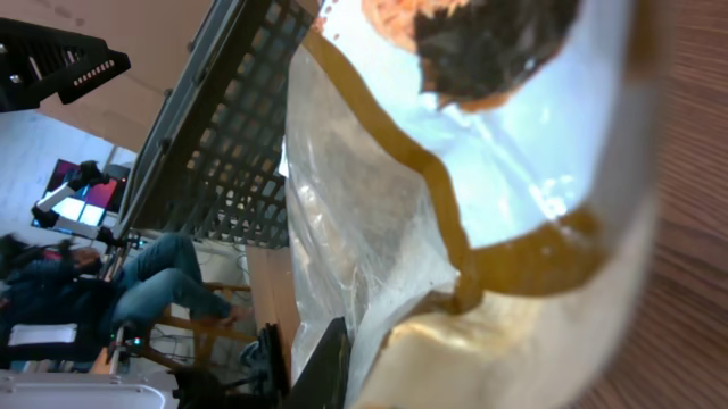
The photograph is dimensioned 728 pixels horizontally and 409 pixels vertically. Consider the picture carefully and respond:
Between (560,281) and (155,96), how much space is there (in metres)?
0.806

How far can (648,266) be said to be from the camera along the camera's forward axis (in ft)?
0.895

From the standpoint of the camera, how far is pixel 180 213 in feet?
1.694

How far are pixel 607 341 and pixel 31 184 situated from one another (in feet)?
12.259

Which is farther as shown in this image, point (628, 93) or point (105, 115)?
point (105, 115)

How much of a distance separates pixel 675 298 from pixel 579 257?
67 mm

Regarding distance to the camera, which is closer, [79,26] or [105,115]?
[79,26]

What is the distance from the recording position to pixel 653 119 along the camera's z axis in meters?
0.305

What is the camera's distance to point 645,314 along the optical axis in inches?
10.40

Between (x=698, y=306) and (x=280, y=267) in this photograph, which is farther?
(x=280, y=267)

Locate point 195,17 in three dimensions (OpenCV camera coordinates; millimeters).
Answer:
(-330, -369, 729)

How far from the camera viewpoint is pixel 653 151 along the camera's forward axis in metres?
0.297

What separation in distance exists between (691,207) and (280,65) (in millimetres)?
447

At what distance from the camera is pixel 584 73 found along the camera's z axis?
0.352 metres

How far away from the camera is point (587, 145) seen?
1.090ft

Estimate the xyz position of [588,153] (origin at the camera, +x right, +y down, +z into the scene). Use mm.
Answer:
(205, -44, 330)

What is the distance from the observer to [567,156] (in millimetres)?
337
